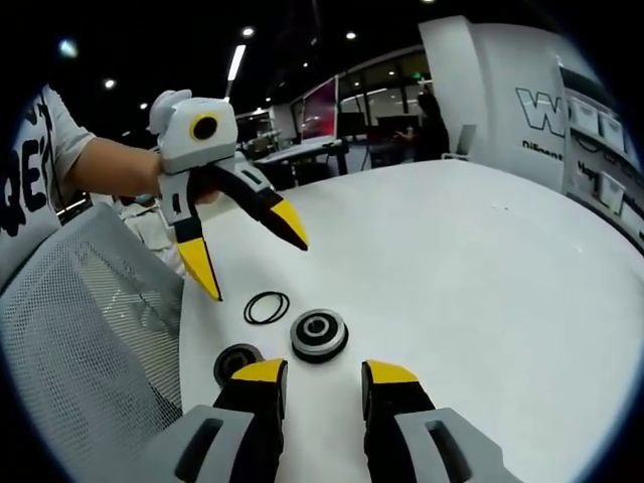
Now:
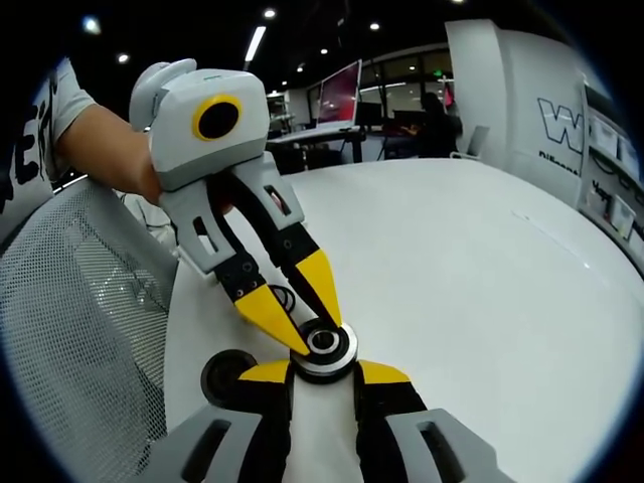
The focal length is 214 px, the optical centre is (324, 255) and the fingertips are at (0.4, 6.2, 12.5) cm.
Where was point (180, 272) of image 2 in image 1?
[187, 287]
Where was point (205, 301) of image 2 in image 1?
[213, 310]
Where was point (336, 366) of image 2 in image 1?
[327, 345]
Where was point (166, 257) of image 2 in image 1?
[172, 275]
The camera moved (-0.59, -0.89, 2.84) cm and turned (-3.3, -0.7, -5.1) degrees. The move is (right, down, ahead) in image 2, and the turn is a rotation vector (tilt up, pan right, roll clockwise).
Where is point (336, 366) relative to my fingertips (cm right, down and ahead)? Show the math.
In image 1: (327, 345)
Lens distortion: too large to triangulate
Depth: about 11.0 cm
Right of the camera: about 0.7 cm
Down from the camera: about 6.3 cm
Offset = (right, down, depth) - fingertips = (0.7, 6.3, 11.0) - (0.4, 6.2, 12.5) = (0.3, 0.1, -1.5) cm
Between the fingers? yes
